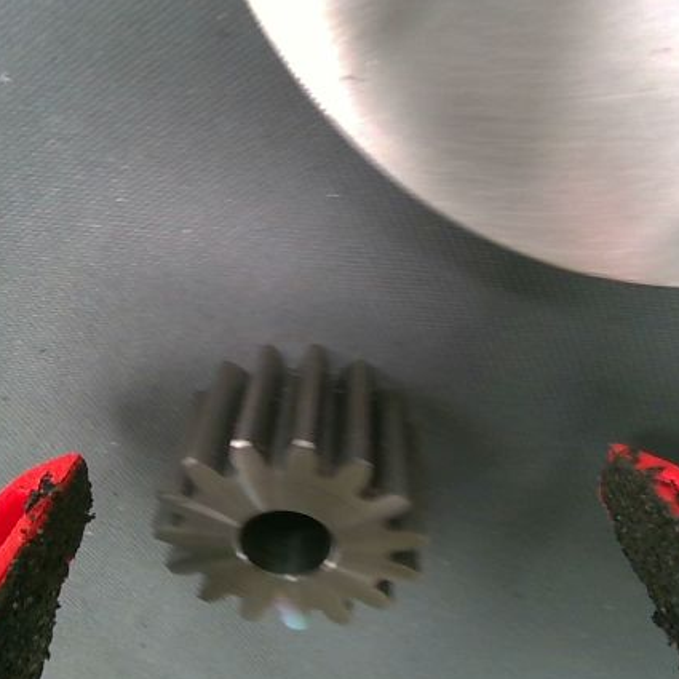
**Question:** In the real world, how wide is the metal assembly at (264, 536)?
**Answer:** Something like 33mm.

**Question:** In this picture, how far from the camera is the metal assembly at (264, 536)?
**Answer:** 98mm, roughly.

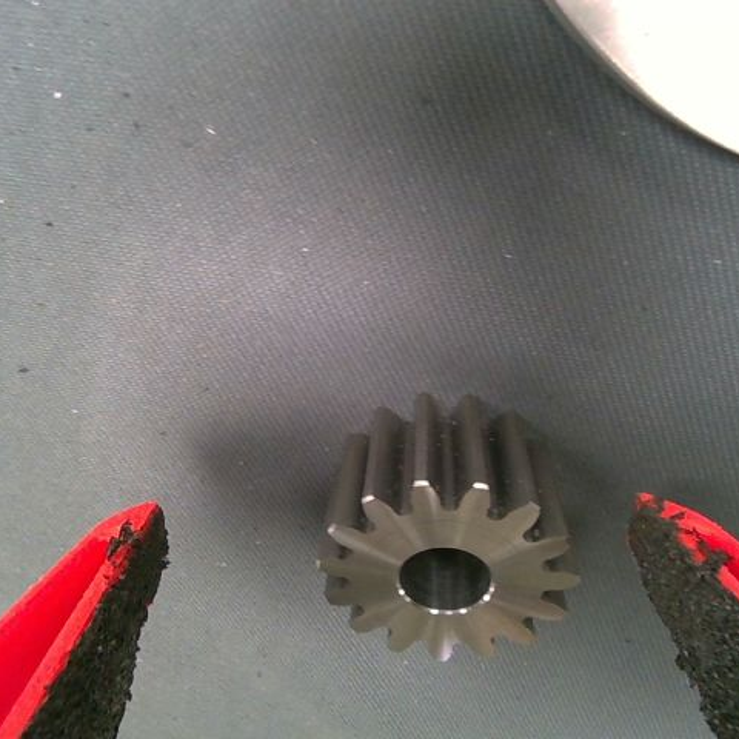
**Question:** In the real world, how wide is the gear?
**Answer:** Something like 39mm.

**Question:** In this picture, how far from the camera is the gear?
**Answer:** 100mm, roughly.

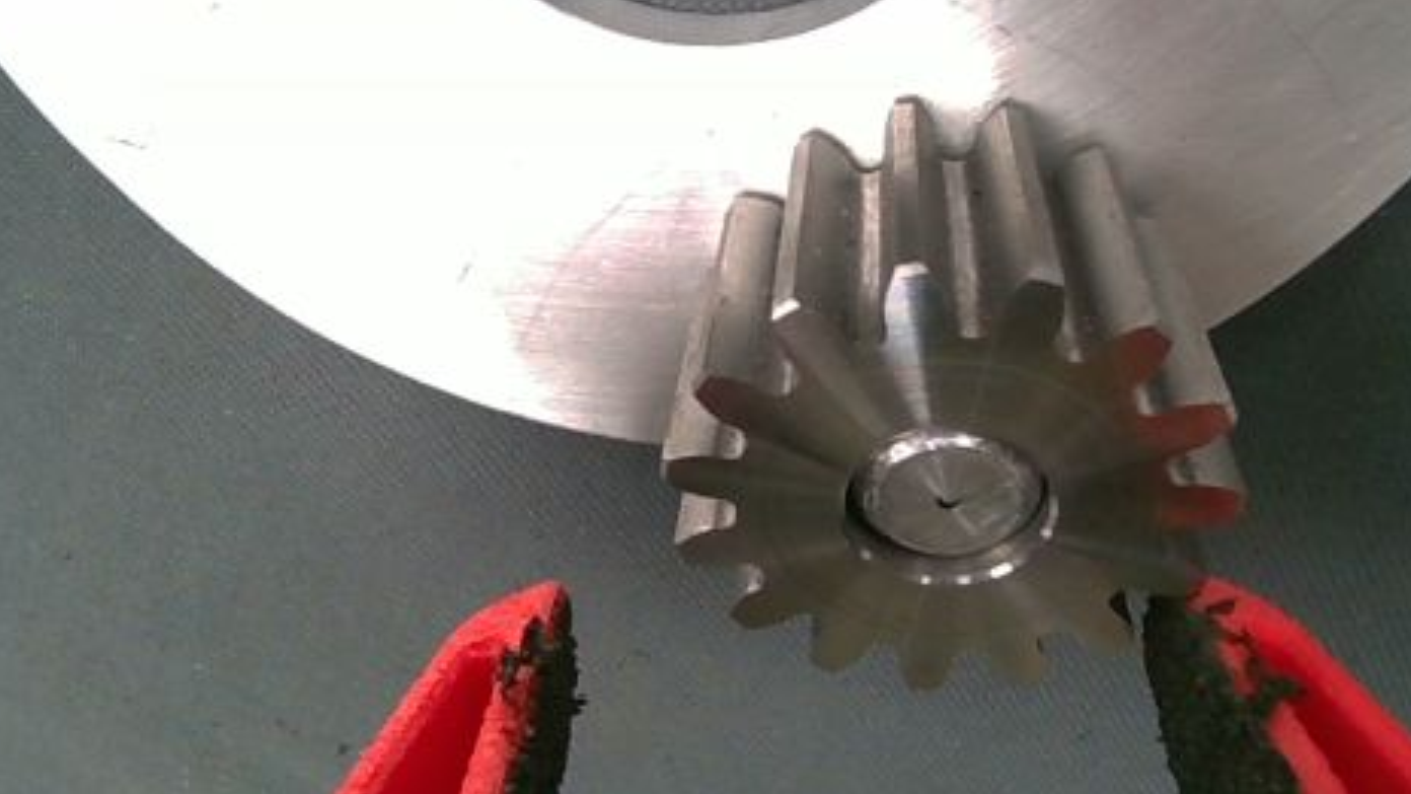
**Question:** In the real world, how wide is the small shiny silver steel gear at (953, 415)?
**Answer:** Something like 39mm.

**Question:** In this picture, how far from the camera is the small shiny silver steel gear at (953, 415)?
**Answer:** 80mm, roughly.

